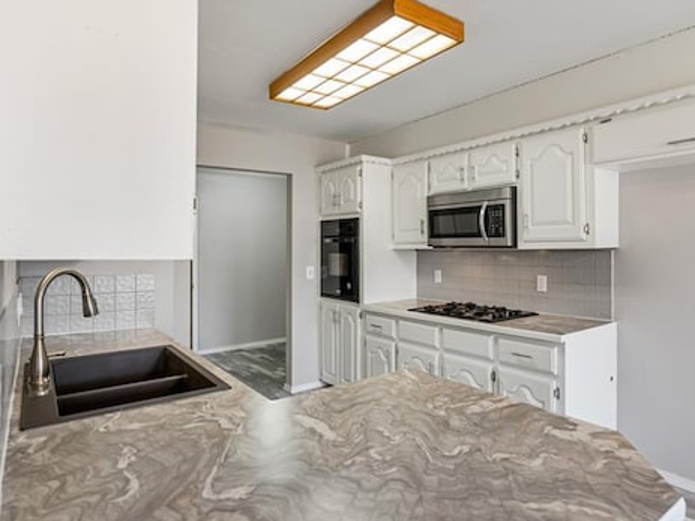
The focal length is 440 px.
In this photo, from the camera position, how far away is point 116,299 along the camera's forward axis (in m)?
2.63

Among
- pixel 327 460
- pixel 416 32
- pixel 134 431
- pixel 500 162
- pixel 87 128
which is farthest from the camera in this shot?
pixel 500 162

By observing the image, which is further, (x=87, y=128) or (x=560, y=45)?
(x=560, y=45)

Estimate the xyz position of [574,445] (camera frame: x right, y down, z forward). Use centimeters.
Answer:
(52, 42, 98)

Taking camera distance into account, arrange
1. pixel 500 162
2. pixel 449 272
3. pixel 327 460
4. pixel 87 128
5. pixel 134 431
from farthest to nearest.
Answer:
pixel 449 272, pixel 500 162, pixel 134 431, pixel 327 460, pixel 87 128

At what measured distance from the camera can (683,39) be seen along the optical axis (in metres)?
2.13

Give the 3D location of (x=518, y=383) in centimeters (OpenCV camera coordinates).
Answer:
(98, 70, 246)

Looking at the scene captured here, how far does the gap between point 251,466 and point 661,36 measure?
275 cm

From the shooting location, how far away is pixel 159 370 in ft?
6.96

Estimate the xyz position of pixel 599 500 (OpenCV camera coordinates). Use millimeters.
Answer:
(450, 426, 767)

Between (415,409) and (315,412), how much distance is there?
27cm

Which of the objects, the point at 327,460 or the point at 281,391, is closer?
the point at 327,460

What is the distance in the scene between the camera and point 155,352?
2.12m

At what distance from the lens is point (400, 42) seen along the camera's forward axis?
2.10m

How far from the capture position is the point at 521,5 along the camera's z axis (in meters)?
1.92

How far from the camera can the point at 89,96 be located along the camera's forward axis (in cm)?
72

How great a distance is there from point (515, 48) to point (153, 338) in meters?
2.49

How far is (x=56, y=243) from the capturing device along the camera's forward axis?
70 centimetres

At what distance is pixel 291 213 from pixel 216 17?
218 centimetres

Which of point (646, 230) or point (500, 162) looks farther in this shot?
point (500, 162)

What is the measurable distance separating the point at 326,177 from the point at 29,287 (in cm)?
243

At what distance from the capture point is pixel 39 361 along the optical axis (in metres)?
1.49

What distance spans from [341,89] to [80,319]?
2020mm
